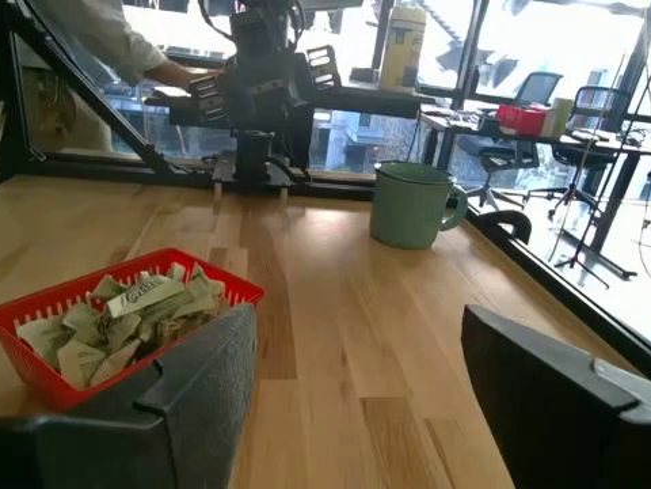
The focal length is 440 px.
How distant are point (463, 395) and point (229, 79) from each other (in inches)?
16.64

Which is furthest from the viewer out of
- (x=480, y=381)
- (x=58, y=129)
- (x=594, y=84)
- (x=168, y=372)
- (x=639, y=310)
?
(x=594, y=84)

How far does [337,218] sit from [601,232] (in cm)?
316.5

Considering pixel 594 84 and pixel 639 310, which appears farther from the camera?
pixel 594 84

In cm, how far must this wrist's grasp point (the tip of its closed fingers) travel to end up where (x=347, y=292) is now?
36.9

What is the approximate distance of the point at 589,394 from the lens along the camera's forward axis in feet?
0.209

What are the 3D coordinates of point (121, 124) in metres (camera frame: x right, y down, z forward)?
(-0.321, -0.189, 0.691)

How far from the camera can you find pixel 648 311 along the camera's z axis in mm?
2363

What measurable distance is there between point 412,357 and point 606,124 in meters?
3.845

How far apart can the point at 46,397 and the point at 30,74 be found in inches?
23.89

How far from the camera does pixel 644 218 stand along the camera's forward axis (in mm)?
3647

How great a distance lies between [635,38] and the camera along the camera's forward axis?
322.0 cm

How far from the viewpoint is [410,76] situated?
1.272 m

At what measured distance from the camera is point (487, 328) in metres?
0.092

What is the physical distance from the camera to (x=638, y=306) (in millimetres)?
2399

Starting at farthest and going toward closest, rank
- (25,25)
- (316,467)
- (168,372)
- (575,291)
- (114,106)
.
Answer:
(114,106), (25,25), (575,291), (316,467), (168,372)

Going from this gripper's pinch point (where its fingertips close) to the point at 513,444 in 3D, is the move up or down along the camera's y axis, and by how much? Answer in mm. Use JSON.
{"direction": "down", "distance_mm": 19}

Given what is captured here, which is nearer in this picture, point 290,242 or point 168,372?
point 168,372

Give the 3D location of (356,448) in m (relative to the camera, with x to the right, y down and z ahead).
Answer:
(0.020, 0.135, 0.290)

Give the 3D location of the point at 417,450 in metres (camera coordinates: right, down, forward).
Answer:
(0.061, 0.138, 0.296)

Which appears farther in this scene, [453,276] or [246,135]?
[246,135]

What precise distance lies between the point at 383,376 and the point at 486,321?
281 millimetres

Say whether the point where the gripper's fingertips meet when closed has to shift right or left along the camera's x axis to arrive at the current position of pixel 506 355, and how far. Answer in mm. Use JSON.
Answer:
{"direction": "right", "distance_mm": 25}

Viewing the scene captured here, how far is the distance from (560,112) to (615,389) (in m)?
2.942

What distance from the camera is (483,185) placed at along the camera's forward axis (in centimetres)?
348.7

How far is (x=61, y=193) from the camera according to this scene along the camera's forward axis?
61.8cm

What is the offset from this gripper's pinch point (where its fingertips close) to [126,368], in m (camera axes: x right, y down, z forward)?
(-0.139, 0.062, 0.175)
